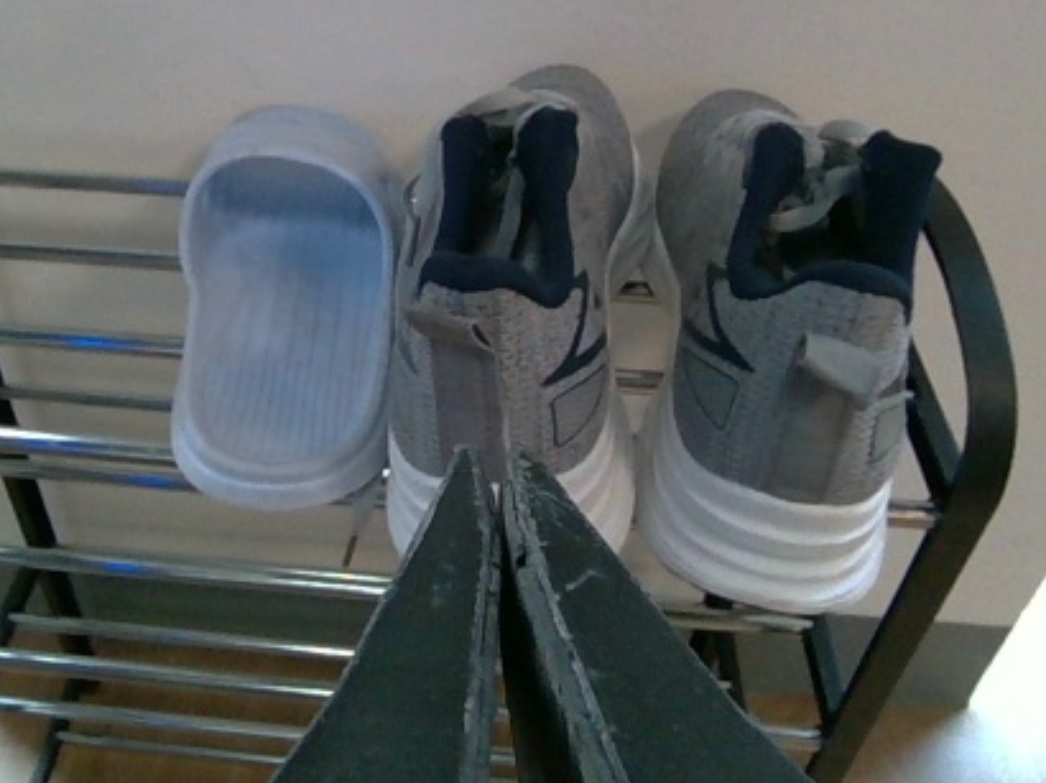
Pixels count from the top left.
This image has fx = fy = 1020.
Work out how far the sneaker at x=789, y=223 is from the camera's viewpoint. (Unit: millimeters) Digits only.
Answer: 348
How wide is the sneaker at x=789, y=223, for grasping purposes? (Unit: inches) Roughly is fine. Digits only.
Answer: 3
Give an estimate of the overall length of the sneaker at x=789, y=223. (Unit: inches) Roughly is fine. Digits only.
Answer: 6
